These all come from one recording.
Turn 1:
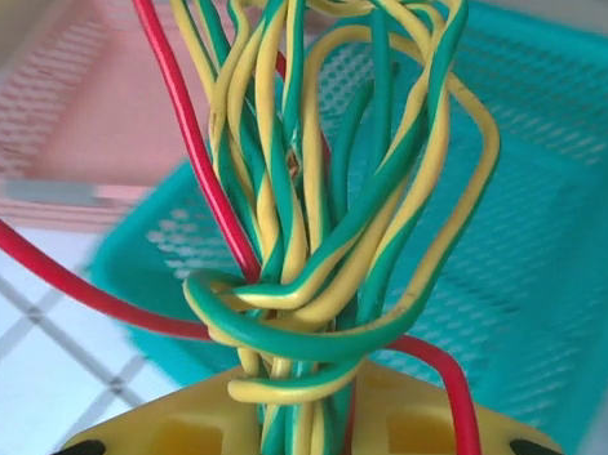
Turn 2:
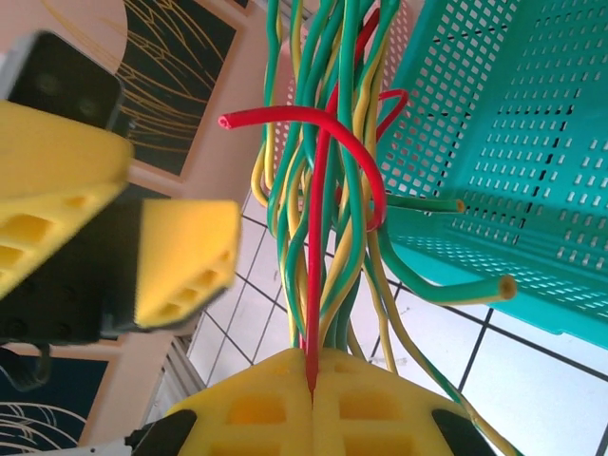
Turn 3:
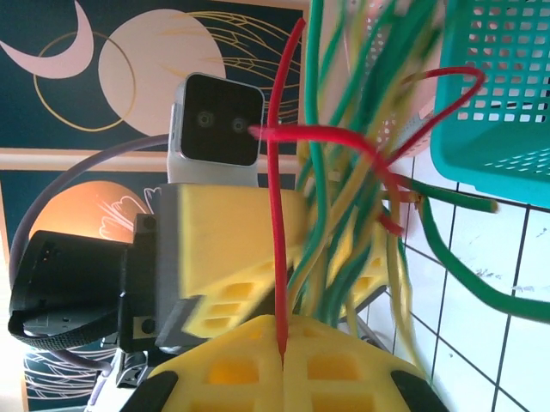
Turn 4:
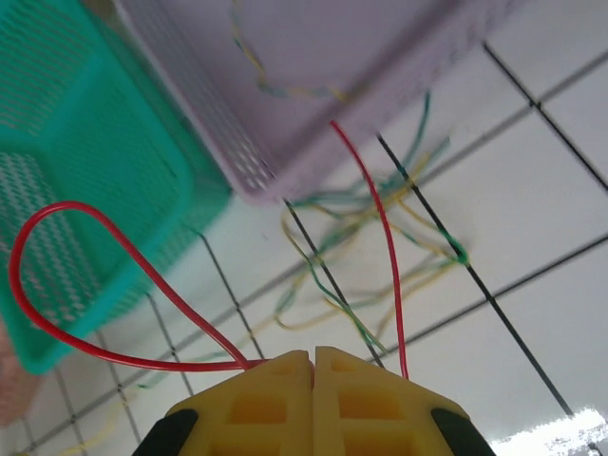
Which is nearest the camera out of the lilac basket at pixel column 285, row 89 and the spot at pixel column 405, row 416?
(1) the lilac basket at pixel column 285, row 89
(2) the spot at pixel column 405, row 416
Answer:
2
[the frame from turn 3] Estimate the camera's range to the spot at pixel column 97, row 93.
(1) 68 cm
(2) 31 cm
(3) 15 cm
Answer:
1
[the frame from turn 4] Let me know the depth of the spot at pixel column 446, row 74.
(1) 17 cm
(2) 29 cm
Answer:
2
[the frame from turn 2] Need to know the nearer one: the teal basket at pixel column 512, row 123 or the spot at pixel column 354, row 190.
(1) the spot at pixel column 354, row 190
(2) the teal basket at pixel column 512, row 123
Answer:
1
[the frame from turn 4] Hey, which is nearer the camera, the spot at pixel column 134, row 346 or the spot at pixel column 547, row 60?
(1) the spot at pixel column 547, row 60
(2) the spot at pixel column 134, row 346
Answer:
1
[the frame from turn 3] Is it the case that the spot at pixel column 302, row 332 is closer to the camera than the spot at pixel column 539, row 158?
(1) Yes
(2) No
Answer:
1
